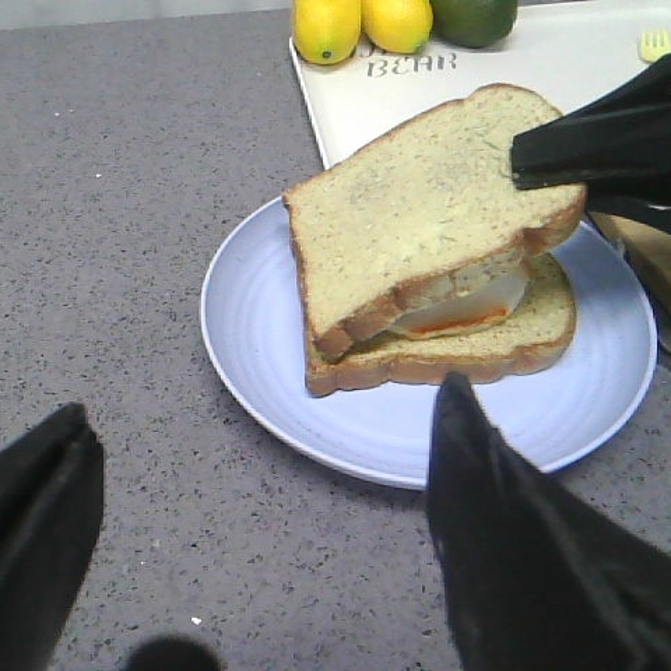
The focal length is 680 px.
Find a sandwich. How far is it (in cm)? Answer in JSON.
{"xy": [428, 278], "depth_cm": 30.6}
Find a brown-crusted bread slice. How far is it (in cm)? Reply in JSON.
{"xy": [415, 220], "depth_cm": 32.4}
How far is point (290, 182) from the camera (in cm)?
48.2
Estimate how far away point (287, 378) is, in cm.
35.2
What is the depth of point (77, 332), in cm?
38.7
